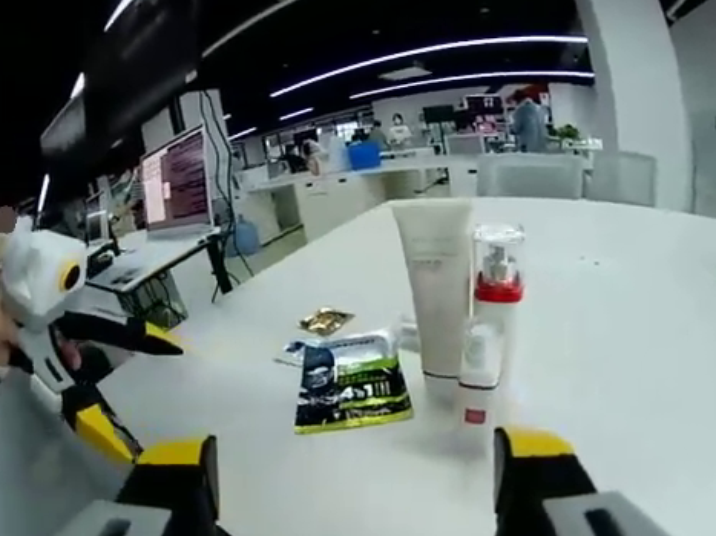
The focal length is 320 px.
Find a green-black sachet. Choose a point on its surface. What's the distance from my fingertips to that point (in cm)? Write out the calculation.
Where the fingertips would meet: at (382, 423), depth ≈ 12.8 cm
Green-black sachet: at (351, 382), depth ≈ 34.3 cm
Forward = object depth - fingertip depth = 34.3 - 12.8 = 21.5 cm
Right of the fingertips ≈ -1.5 cm
Down from the fingertips ≈ 4.4 cm
Straight-line distance = sqrt(forward^2 + right^2 + down^2) = sqrt(21.5^2 + (-1.5)^2 + 4.4^2) = 22.0 cm
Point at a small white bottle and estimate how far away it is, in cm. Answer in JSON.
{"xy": [479, 369], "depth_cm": 19.2}
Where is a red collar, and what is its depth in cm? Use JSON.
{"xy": [497, 293], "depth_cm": 21.4}
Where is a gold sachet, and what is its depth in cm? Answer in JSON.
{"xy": [324, 322], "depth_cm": 47.9}
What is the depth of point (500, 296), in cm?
21.4
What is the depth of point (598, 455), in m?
0.184
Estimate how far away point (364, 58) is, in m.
3.929
